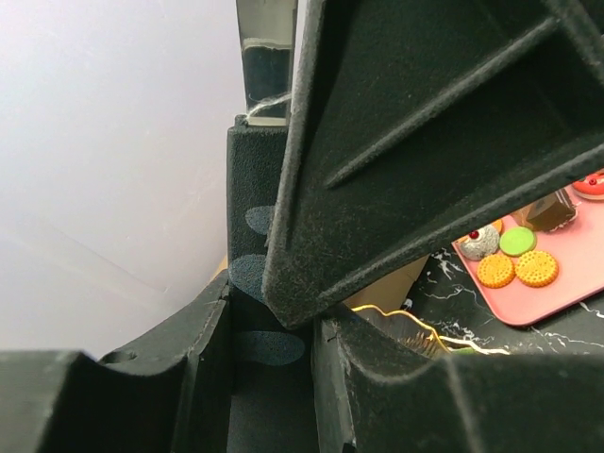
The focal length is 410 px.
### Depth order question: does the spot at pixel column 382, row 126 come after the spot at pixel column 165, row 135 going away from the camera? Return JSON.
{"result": false}

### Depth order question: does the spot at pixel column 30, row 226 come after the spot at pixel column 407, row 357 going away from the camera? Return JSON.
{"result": true}

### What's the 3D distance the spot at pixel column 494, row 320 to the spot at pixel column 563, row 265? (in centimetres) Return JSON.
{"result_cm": 10.6}

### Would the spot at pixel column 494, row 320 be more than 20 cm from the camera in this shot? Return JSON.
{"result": true}

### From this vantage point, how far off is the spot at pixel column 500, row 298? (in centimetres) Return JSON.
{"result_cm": 54.5}

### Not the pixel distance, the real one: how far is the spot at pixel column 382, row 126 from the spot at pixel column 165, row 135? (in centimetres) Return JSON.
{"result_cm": 59.6}

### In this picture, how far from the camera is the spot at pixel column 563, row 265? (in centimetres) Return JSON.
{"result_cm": 51.7}

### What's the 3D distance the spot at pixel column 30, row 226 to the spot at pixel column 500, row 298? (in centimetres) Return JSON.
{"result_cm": 65.5}

